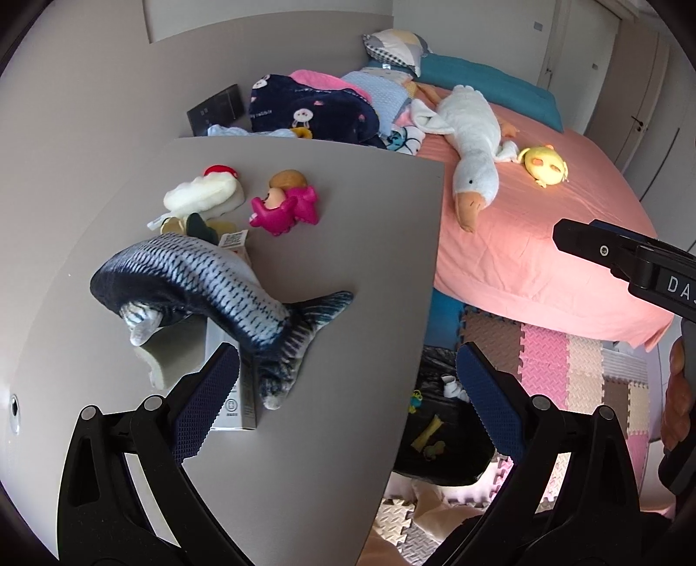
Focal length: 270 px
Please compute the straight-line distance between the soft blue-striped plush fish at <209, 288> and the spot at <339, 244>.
12.6 cm
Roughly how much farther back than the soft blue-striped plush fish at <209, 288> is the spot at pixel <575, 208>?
58.9 cm
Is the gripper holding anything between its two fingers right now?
No, it's empty.
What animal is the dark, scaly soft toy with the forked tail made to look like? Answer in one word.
Fish
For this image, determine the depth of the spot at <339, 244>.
24.1 cm
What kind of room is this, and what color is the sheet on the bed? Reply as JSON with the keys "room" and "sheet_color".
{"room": "bedroom", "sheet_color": "pink"}
